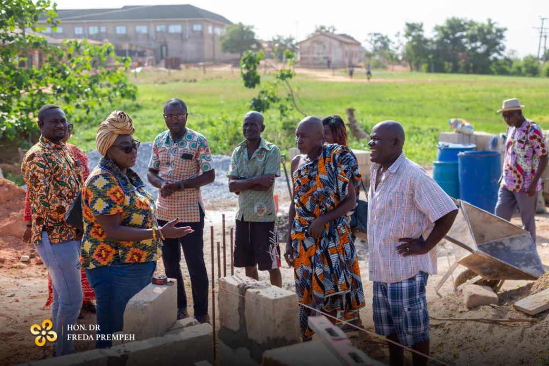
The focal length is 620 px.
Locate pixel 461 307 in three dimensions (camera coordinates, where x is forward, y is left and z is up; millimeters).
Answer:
(5391, -1642, -1094)

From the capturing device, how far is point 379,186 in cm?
389

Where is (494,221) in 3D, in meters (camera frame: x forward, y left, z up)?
(5.82, -2.08, -0.37)

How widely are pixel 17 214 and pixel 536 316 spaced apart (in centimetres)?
629

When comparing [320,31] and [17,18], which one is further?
[320,31]

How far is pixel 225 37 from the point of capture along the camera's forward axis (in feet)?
189

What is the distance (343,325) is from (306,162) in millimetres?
1412

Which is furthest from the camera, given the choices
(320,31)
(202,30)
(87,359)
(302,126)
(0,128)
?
(320,31)

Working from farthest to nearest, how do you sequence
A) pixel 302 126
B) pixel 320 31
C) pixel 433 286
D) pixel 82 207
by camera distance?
1. pixel 320 31
2. pixel 433 286
3. pixel 302 126
4. pixel 82 207

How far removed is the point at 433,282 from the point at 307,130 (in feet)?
9.62

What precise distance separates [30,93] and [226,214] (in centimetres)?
457

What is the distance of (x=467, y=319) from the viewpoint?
16.3 feet

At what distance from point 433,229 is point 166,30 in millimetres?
56288

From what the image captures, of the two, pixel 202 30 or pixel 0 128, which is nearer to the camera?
pixel 0 128

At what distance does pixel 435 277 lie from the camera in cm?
667

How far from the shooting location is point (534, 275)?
5.33m

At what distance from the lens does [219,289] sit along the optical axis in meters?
4.06

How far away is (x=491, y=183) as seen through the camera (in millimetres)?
8805

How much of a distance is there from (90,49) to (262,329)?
33.0ft

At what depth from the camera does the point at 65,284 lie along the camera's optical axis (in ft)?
14.0

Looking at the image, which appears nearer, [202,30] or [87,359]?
[87,359]

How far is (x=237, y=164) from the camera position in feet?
17.6

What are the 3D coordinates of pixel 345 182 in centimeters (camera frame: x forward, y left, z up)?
(440, -51, 0)
